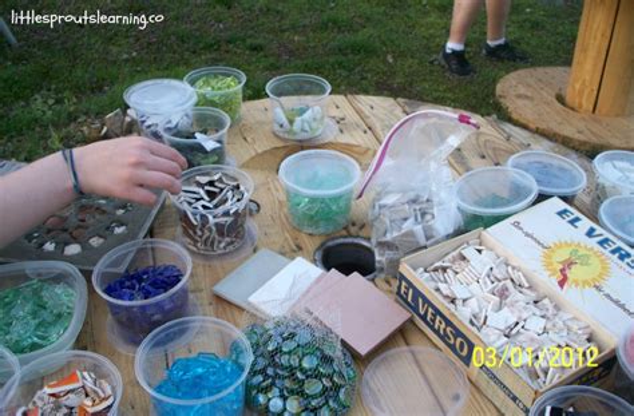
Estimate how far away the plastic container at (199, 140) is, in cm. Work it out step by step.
Opposite edges: (159, 132), (228, 132)
Real size ≈ 16.3 cm
Size in the image = 228 − 159 = 69 px
Focal length ≈ 610 px
Distance from the camera = focal length × real size / size in the image = 610 × 16.3 / 69 = 144.1 cm
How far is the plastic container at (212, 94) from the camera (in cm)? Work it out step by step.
Opposite edges: (183, 79), (246, 79)
Real size ≈ 17.4 cm
Size in the image = 246 − 183 = 63 px
Distance from the camera = focal length × real size / size in the image = 610 × 17.4 / 63 = 168.5 cm
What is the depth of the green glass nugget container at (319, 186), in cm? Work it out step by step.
Opposite edges: (319, 149), (319, 235)
Real size ≈ 18.6 cm
Size in the image = 235 − 149 = 86 px
Distance from the camera = focal length × real size / size in the image = 610 × 18.6 / 86 = 131.9 cm
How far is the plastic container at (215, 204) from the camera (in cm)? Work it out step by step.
Opposite edges: (215, 164), (215, 255)
Real size ≈ 18.1 cm
Size in the image = 255 − 164 = 91 px
Distance from the camera = focal length × real size / size in the image = 610 × 18.1 / 91 = 121.3 cm
